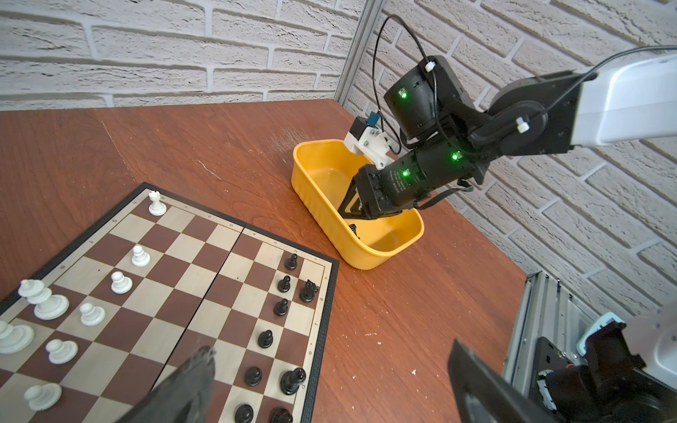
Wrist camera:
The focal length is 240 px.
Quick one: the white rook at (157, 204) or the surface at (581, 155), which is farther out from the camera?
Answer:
the surface at (581, 155)
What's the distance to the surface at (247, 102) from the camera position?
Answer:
about 57.8cm
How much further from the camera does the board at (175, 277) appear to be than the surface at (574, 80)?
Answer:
about 6.2cm
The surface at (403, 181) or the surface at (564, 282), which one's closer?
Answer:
the surface at (403, 181)
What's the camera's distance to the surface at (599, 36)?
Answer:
about 41.8cm
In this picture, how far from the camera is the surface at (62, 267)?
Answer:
about 23.5cm
